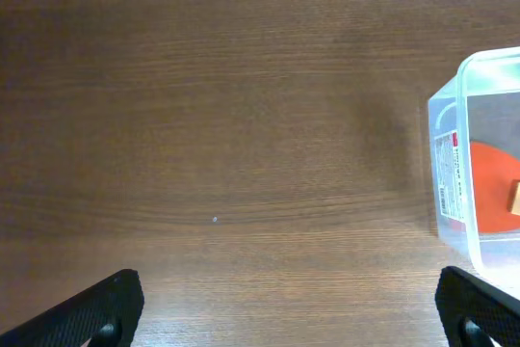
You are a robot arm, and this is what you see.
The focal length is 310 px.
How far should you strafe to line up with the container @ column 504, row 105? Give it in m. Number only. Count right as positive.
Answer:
+0.234
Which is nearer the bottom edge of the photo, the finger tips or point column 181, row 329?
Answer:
point column 181, row 329
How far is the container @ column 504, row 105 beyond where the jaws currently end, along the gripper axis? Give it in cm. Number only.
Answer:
27.0
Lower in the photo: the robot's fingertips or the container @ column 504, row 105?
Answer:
the robot's fingertips
